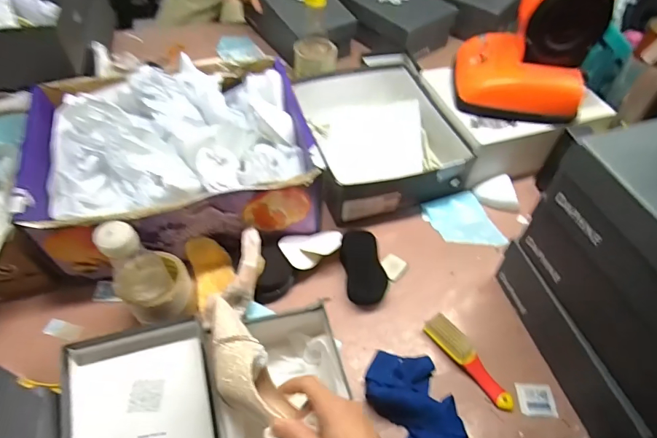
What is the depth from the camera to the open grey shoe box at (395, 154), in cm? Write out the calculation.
Edges: (322, 196), (474, 156)
True size across the view ≈ 29.5 cm
Size in pixels = √((474 − 322)² + (196 − 156)²) = 157 px
Focal length ≈ 420 px
Distance from the camera = focal length × true size ÷ size in pixels = 420 × 29.5 ÷ 157 = 78.9 cm
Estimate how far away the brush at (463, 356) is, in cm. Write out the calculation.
Edges: (429, 319), (514, 406)
True size across the view ≈ 16.9 cm
Size in pixels = √((514 − 429)² + (406 − 319)²) = 122 px
Distance from the camera = focal length × true size ÷ size in pixels = 420 × 16.9 ÷ 122 = 58.2 cm
